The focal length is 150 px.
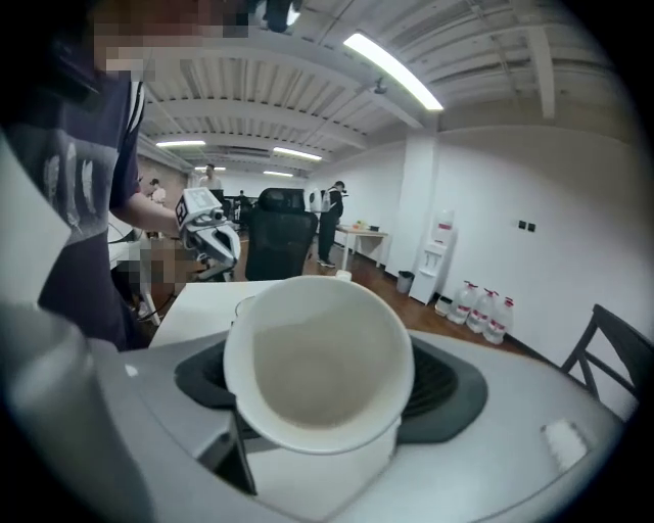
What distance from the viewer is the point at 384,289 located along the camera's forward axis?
231.0 cm

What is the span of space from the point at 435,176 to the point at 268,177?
5.45m

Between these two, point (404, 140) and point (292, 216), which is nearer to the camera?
point (292, 216)

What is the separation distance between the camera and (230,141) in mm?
3266

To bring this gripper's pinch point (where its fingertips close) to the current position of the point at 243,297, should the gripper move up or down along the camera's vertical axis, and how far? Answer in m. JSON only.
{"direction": "down", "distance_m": 0.078}

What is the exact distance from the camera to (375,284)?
8.072ft

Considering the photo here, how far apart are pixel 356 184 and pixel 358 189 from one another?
18.1 cm

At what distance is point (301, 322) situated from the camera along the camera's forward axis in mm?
97

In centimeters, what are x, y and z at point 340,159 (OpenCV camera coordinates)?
(51.8, -298.9, 428.2)

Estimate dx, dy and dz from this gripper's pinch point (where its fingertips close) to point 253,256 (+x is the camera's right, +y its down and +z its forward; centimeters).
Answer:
(-48.9, -5.2, 93.2)

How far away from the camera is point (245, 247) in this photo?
3322mm

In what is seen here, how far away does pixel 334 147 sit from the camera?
4.20 metres

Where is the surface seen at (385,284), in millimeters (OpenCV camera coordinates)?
(1042, 468, 2476)

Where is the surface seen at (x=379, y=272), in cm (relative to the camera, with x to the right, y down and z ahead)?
(111.4, 31.0, 297.7)

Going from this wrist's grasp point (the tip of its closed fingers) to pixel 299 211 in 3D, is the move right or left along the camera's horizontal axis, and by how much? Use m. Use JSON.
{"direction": "left", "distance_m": 0.151}

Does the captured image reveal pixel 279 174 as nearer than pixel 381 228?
No

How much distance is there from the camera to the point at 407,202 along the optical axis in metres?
2.37

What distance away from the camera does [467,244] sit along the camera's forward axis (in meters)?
1.67

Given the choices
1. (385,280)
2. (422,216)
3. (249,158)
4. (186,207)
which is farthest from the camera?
(249,158)

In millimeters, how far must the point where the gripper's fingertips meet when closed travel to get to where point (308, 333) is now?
10

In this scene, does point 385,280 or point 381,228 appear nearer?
point 385,280

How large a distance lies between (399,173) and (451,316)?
2642 mm

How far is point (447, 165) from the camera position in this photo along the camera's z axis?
5.912ft

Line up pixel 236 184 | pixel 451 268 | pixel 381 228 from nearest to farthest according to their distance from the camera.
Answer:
pixel 451 268
pixel 381 228
pixel 236 184

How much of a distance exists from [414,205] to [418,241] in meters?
0.60

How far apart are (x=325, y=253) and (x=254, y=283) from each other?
2440 millimetres

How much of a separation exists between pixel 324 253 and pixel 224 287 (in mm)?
2508
